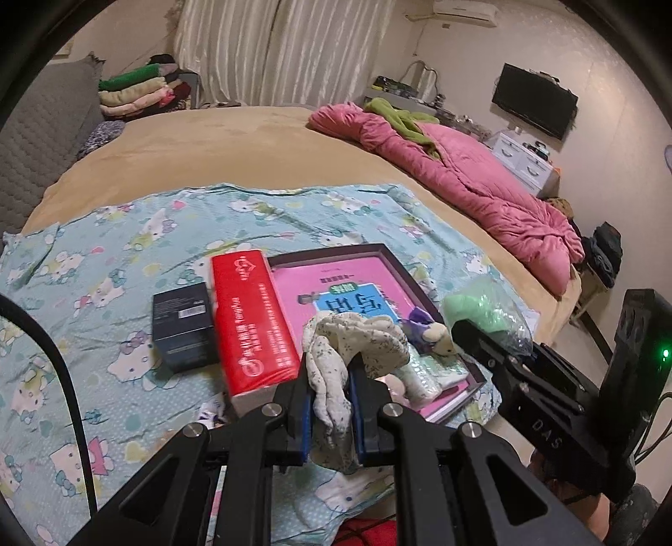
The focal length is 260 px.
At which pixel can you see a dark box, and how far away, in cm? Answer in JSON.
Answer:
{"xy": [183, 326], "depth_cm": 24.0}

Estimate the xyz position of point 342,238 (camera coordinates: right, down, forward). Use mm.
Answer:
(19, -110, 506)

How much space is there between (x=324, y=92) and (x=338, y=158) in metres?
2.365

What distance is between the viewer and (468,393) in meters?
0.303

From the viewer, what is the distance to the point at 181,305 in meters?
0.257

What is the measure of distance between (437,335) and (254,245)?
0.333 metres

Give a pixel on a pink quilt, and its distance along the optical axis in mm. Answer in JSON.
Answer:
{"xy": [462, 177], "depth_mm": 780}

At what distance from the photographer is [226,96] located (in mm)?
1854

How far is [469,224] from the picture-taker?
703 millimetres

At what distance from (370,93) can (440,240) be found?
298.6cm

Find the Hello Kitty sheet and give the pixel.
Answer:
(105, 273)

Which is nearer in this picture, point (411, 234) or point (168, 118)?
point (411, 234)

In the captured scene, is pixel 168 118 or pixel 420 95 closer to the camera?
pixel 168 118

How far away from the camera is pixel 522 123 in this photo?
56.81 inches

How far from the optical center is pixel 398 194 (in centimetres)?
67.4

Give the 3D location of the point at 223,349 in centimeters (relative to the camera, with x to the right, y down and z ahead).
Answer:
(-10.0, 5.1, 21.6)

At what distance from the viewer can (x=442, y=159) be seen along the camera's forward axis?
2.948 ft

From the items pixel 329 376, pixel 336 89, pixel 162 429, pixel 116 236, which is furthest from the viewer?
pixel 336 89

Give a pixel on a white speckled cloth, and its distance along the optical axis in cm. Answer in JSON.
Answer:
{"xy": [353, 345], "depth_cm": 10.3}

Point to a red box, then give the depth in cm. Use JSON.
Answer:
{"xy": [248, 319], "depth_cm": 23.8}

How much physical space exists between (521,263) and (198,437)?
848mm

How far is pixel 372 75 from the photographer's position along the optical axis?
2.301 metres
